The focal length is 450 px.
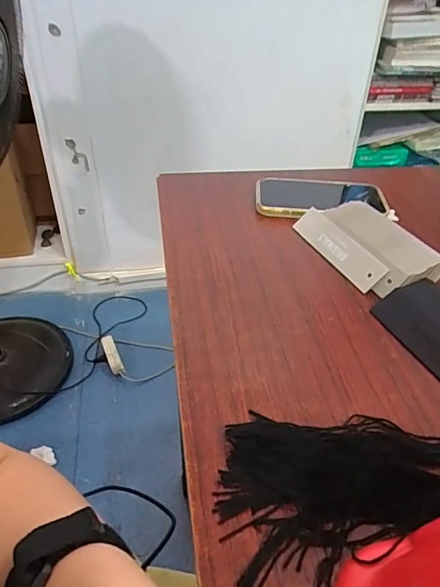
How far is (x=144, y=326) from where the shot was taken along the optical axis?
1450mm

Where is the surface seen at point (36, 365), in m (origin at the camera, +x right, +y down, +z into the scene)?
(-0.516, 0.202, 1.254)

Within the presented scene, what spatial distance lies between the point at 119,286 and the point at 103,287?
2.14 inches

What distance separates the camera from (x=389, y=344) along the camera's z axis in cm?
37.1

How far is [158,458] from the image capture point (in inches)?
43.75

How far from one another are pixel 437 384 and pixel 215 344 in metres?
0.173

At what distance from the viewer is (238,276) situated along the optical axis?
433mm

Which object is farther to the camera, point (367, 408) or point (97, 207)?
point (97, 207)

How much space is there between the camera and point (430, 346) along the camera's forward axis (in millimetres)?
361

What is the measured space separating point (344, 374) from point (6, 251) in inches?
55.30

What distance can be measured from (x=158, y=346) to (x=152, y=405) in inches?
9.04

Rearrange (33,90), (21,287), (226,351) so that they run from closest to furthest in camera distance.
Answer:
(226,351)
(33,90)
(21,287)

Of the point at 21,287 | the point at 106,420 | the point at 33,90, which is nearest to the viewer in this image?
the point at 33,90

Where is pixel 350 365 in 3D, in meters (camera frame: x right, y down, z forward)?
(0.103, 0.057, 0.352)

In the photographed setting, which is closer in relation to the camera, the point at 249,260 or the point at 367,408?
the point at 367,408

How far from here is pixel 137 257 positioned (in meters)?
1.468

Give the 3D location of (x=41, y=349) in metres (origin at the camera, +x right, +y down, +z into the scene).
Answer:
(-0.512, 0.160, 1.284)

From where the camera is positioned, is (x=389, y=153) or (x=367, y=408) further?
(x=389, y=153)

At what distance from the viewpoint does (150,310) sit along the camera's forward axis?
4.880 ft

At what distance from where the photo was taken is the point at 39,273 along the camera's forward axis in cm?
150.7

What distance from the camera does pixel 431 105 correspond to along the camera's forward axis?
1482 mm

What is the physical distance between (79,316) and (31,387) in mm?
332

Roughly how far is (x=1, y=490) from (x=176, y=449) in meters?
0.892
